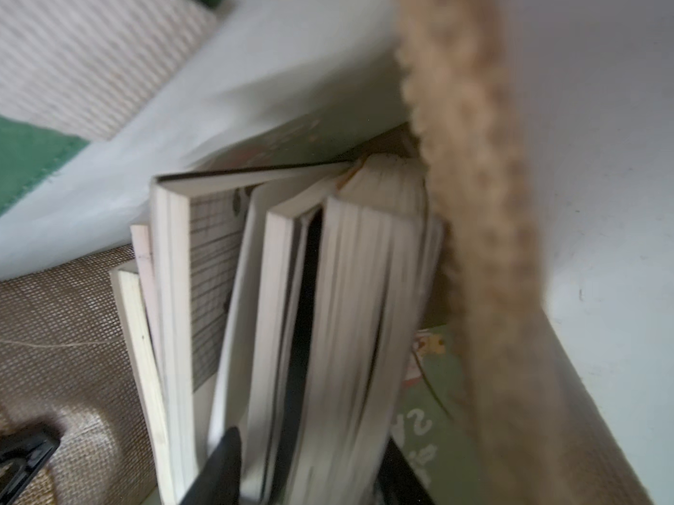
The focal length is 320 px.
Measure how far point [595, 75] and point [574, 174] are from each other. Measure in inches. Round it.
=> 2
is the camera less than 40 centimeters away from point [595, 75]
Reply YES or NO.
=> YES
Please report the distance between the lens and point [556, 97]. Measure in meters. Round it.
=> 0.21
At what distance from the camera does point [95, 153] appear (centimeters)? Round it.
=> 7
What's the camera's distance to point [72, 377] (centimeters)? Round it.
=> 17
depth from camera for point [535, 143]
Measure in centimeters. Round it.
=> 22
